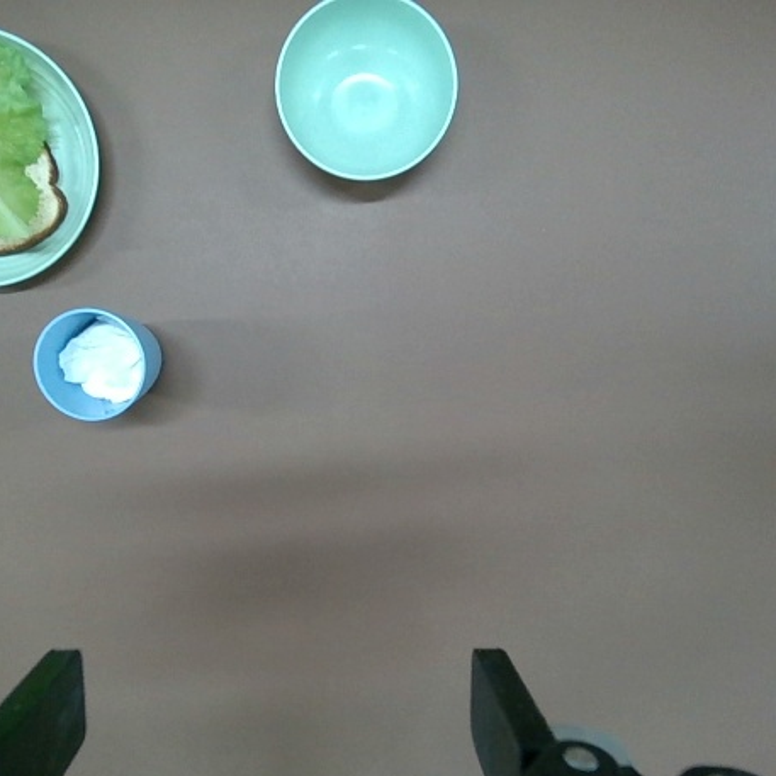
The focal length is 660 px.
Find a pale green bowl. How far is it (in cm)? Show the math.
Position in the image: (367, 80)
Endpoints: (275, 89), (457, 89)
Apparent span = 457 - 275 = 182 px
Real span ~ 13.4 cm
Depth = focal length * real span / apparent span = 660 * 13.4 / 182 = 48.6 cm
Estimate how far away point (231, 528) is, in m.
0.581
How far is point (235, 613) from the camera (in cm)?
59.2
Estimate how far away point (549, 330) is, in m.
0.559
